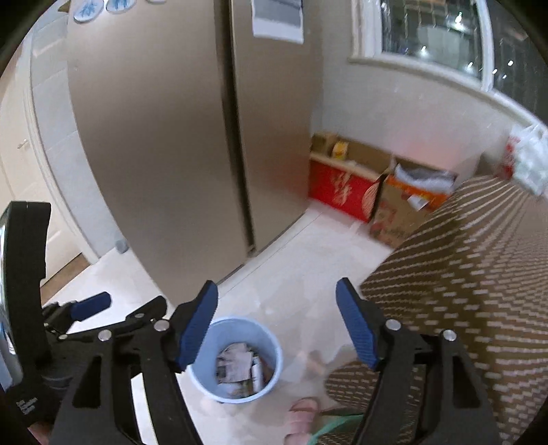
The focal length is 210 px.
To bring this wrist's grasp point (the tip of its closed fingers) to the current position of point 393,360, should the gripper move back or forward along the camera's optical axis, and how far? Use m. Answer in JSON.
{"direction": "back", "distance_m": 0.072}

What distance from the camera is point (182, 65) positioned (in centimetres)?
37.0

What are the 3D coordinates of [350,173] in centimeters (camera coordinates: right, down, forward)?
(39.7, -29.9, 105.5)

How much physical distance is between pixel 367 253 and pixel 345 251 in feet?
0.390

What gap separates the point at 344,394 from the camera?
0.179 m

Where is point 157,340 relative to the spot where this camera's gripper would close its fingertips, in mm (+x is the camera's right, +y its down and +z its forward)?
(-48, 8, -64)

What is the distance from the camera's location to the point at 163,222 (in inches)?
22.27

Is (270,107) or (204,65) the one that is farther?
(270,107)

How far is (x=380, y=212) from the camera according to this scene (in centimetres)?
98.0

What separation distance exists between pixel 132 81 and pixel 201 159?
12.53 inches

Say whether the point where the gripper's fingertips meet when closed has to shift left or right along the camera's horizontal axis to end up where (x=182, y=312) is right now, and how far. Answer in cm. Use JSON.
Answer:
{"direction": "left", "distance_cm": 4.6}

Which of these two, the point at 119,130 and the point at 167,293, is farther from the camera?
the point at 167,293

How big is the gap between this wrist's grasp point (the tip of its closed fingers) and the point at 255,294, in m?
0.784

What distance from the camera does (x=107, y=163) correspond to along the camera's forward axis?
1.180 ft

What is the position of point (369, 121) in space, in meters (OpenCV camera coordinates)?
(0.535, -0.625, 1.019)

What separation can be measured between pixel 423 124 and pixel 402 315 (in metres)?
1.110

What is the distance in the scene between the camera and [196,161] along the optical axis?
563mm

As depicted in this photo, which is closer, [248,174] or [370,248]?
[248,174]

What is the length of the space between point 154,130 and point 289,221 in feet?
2.752

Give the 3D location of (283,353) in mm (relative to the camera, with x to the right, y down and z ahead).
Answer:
(26, 451, 673)

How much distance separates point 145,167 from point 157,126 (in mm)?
107

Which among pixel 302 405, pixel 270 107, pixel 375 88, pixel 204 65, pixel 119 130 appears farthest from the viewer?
pixel 375 88

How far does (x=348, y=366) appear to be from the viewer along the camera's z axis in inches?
7.62

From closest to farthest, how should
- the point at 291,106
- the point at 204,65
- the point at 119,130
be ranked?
the point at 119,130
the point at 204,65
the point at 291,106

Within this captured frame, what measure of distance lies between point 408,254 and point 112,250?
4.848ft

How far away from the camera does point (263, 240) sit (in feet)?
3.315

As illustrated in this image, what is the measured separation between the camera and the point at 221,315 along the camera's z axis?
790 mm
